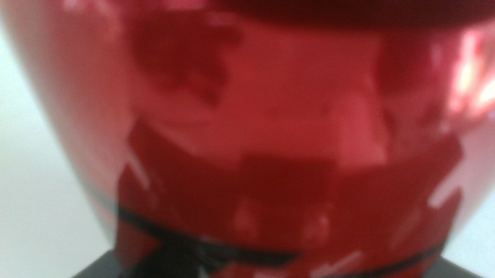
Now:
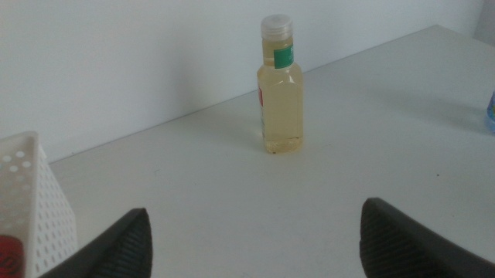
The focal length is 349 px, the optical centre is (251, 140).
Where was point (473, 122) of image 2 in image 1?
out of view
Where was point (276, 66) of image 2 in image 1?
out of view
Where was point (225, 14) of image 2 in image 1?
out of view
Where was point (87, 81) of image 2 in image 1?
out of view
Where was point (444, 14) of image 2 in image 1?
out of view
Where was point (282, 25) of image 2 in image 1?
out of view
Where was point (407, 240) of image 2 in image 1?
on the gripper
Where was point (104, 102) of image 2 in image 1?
out of view
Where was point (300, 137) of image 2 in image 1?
out of view
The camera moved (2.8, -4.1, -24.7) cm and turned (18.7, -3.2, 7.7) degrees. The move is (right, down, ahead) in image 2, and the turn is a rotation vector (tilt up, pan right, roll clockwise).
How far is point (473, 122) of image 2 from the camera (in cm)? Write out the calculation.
Match in image 1: out of view, so can't triangulate
Estimated depth ~ 54.0 cm
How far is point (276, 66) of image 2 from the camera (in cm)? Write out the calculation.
Match in image 1: out of view, so can't triangulate
Estimated depth ~ 45.9 cm
